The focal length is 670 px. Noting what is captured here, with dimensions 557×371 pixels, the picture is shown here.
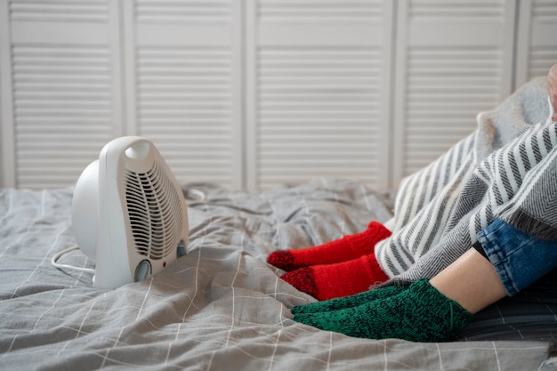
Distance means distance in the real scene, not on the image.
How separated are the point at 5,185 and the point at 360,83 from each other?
1.44 meters

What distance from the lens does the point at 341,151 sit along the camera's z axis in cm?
265

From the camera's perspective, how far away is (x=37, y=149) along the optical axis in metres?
2.62

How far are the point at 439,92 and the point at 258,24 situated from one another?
2.44 feet

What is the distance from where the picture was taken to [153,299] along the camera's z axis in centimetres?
108

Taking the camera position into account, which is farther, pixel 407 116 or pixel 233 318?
pixel 407 116

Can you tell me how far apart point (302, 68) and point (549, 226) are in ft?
5.64

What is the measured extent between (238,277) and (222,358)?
322 millimetres

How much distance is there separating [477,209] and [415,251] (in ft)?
0.45

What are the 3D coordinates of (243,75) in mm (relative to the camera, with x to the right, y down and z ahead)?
(-135, -425, 2592)

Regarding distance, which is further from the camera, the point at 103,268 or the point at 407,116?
the point at 407,116

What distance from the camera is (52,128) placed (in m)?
2.60

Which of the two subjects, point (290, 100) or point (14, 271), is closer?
point (14, 271)

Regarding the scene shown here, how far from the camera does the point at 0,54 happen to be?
2.53m

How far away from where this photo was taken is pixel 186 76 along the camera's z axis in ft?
8.50

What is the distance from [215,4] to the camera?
2537 mm

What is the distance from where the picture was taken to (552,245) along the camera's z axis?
1.01 m

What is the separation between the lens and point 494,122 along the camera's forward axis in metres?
1.42

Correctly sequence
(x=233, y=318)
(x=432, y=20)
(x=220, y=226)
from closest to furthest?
(x=233, y=318) < (x=220, y=226) < (x=432, y=20)

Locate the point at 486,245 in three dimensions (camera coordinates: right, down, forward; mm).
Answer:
(312, 89, 1010)

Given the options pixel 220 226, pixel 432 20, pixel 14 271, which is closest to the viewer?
pixel 14 271

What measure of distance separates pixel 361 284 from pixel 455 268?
244mm

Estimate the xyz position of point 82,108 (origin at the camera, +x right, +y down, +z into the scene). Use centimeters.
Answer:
(-76, -30, 259)
